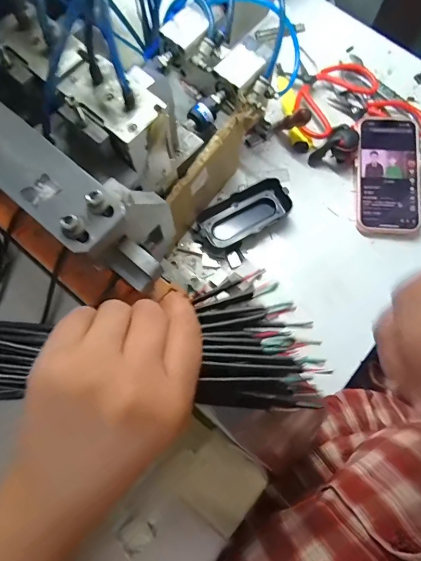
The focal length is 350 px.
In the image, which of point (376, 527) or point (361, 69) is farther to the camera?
point (361, 69)

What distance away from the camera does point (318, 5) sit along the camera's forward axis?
1.703ft

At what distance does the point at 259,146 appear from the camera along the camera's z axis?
1.527 ft

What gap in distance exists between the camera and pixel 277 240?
42.6 cm

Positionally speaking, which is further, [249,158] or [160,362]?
[249,158]

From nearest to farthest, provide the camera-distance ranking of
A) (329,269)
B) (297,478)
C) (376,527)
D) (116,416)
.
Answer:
1. (116,416)
2. (376,527)
3. (297,478)
4. (329,269)

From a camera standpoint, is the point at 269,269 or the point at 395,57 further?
the point at 395,57

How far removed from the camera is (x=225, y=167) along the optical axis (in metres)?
0.431

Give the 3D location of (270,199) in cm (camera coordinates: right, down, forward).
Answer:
(7.4, -9.9, 43.7)

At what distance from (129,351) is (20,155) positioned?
0.475 feet

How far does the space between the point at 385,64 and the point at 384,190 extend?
0.208m

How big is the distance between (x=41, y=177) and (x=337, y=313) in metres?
0.327

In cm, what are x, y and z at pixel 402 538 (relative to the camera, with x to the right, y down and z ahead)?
(10.6, 14.2, 19.1)

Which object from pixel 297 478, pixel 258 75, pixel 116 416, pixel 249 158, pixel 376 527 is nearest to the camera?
pixel 116 416

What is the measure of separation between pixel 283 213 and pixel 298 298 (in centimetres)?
10.3

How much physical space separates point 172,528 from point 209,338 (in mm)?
138

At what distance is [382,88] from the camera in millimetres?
477

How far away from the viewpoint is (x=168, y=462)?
0.243m

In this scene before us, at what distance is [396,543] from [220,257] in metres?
0.299

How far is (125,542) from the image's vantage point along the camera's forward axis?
8.99 inches

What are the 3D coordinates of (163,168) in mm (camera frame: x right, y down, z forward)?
(-38, -91, 289)

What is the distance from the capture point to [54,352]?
15.3 cm

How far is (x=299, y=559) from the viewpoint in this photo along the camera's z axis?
204mm
